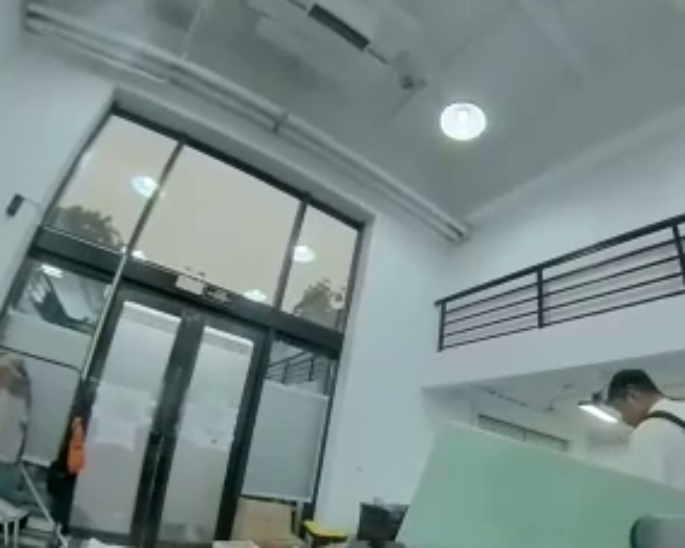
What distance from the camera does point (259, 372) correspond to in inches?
137.05

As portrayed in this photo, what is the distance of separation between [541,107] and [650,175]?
1.459 m

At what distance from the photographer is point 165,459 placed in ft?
9.040

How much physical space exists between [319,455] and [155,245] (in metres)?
2.720

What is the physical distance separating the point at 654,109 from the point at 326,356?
4.545m

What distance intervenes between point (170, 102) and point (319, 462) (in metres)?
4.128

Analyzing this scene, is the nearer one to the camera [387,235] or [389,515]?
[389,515]

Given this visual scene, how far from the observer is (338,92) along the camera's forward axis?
4524 mm

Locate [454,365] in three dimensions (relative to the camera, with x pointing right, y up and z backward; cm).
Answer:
(127.2, -100.7, -390.0)

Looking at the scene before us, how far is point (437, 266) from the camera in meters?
5.010

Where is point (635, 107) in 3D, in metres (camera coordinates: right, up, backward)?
(3.077, 1.994, -3.288)

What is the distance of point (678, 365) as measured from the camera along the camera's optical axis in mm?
2211

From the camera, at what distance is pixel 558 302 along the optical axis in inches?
128.67

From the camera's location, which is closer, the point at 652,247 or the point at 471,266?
the point at 652,247

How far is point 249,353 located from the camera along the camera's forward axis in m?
3.522

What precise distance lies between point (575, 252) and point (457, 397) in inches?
91.88

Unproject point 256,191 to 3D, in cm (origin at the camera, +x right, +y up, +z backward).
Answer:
(-99.5, 97.6, -433.9)

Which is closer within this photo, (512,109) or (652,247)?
(652,247)

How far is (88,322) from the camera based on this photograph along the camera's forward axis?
289.8cm

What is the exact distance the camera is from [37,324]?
267.0 cm

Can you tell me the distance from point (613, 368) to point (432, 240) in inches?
119.30
